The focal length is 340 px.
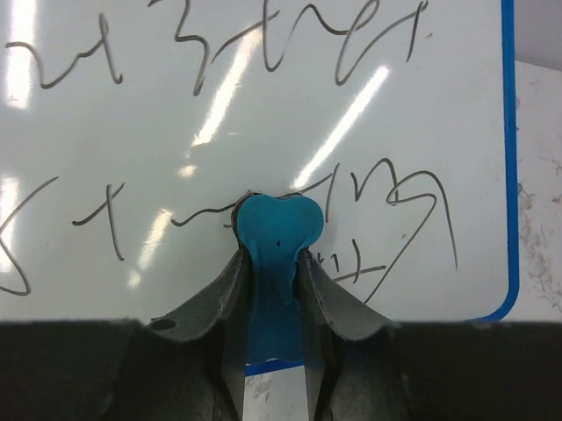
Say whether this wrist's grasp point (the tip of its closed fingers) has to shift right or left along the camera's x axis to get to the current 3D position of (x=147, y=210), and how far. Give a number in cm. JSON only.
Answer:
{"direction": "left", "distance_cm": 6.0}

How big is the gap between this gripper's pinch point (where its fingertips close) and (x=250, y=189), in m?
0.035

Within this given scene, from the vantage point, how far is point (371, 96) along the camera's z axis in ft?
0.567

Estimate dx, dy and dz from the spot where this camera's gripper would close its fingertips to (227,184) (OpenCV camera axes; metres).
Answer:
(-0.022, -0.033, 0.012)

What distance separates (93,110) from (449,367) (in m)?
0.170

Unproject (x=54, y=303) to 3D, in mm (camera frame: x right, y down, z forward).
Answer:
(-109, 45, 165)

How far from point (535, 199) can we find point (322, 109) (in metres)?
0.189

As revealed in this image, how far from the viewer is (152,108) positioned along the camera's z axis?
0.156 meters

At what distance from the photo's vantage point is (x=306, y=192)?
16.8cm

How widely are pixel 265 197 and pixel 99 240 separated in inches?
3.39

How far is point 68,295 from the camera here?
165mm

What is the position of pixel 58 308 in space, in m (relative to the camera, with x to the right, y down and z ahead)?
(-0.108, 0.047, 0.165)

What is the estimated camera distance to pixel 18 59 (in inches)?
5.94

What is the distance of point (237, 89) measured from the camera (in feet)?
0.512

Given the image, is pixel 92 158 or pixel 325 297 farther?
pixel 92 158

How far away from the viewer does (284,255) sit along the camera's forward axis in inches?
5.45

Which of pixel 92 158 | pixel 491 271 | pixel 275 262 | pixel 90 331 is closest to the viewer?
pixel 90 331

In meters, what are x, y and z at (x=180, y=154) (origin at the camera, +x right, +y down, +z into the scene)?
(-0.046, -0.026, 0.159)

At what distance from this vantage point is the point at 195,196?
0.161 metres

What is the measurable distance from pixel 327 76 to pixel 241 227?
0.084 metres

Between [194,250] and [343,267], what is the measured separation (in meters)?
0.076

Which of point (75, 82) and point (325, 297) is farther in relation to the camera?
point (75, 82)

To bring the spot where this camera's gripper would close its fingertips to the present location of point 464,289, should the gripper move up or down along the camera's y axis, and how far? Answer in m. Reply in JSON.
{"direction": "down", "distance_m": 0.028}

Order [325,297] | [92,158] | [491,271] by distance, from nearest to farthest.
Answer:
[325,297]
[92,158]
[491,271]

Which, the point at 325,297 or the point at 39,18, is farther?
the point at 39,18

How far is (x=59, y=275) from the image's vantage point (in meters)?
0.164

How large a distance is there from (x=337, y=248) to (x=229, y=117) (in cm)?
8.3
